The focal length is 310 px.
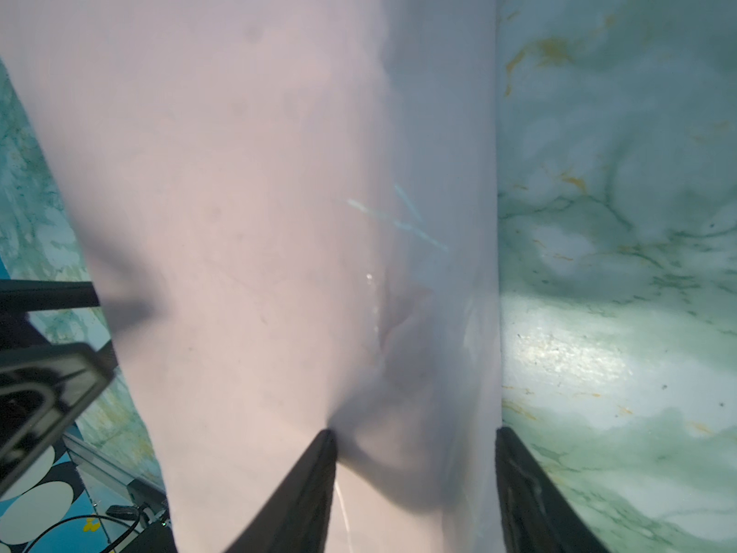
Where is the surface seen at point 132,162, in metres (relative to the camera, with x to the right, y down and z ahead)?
(-0.061, -0.028, 0.091)

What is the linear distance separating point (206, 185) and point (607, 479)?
18.9cm

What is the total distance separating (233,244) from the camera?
83 mm

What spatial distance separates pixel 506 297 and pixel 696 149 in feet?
0.256

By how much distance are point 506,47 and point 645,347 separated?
118 mm

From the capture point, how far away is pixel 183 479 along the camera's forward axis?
147 millimetres

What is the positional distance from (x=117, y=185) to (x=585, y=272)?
0.155 metres

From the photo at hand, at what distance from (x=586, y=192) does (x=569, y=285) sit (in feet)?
0.113

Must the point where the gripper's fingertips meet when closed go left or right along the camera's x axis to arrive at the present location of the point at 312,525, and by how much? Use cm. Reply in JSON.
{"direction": "left", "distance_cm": 2.7}

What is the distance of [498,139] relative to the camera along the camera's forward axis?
11.2 cm

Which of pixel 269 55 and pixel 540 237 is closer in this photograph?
pixel 269 55

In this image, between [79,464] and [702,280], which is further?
[79,464]

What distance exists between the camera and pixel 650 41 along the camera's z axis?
81 mm

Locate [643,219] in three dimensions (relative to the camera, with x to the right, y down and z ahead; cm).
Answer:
(9.6, -1.9, 9.4)

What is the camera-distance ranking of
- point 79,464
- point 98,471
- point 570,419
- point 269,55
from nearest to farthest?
point 269,55 → point 570,419 → point 98,471 → point 79,464

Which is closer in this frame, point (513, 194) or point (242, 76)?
point (242, 76)

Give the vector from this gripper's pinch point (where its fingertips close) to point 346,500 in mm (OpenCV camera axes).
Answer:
(-20, 18, 7)

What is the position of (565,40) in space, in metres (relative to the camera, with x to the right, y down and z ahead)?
(0.065, -0.074, 0.092)

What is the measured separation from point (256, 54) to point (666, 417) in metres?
0.175

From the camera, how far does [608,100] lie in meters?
0.090

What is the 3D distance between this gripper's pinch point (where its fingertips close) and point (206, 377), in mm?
70

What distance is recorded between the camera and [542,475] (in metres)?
0.066

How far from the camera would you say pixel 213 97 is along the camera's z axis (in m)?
0.073

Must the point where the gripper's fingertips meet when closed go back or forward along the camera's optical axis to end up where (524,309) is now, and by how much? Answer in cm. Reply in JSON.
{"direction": "forward", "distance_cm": 3.1}

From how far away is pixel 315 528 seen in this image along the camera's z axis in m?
0.083

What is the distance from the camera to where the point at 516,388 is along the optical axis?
5.44 inches

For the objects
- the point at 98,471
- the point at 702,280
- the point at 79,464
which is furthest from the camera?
the point at 79,464
